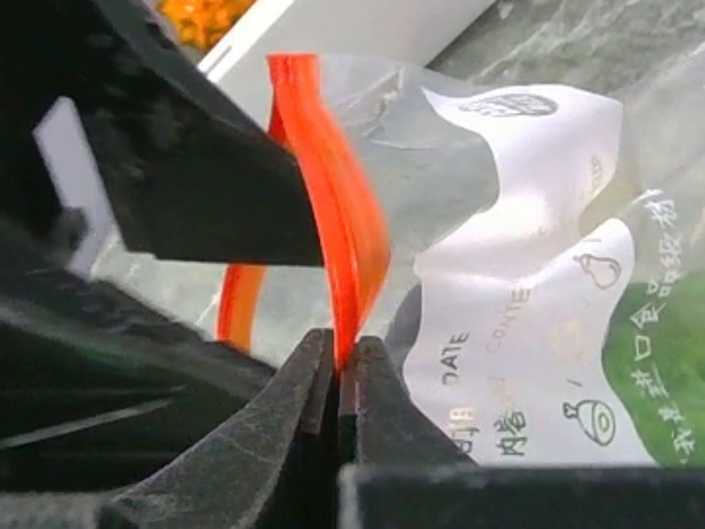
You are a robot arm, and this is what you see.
I wonder if the spot at <207, 403> is further away from the camera than the spot at <180, 186>.
Answer:
no
depth of the spot at <299, 463>
Answer:
3.5 in
Is the spot at <668, 172> more in the foreground than the spot at <159, 434>?
Answer:
no
depth of the spot at <40, 342>
Answer:
6.4 in
How far is the spot at <272, 184> from where the picture was taken?
Answer:
8.6 in
I'm wondering how far the spot at <180, 186> is from the spot at <159, 434>.
Answer:
3.0 in
